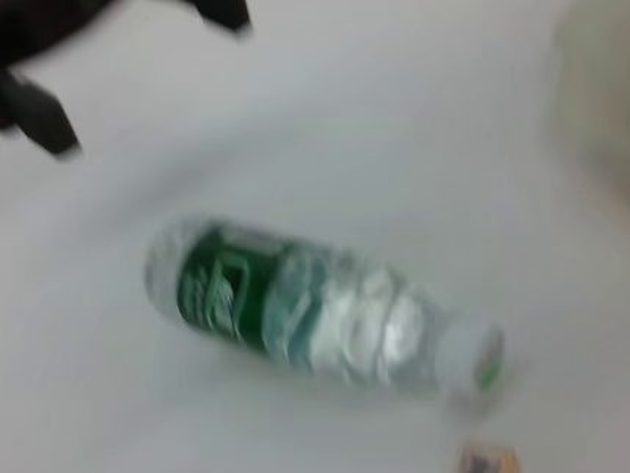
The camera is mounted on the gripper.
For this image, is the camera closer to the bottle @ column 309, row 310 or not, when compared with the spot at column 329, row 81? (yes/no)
Yes.
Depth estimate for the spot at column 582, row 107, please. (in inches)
Somewhere near 17.3 in.
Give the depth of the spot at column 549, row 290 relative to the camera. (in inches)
The depth is 16.3 in.
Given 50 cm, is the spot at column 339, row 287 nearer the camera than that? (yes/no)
Yes.
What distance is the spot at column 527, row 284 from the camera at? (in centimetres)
It's about 42.0 cm away.
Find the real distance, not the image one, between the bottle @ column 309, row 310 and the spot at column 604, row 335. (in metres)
Approximately 0.129 m.
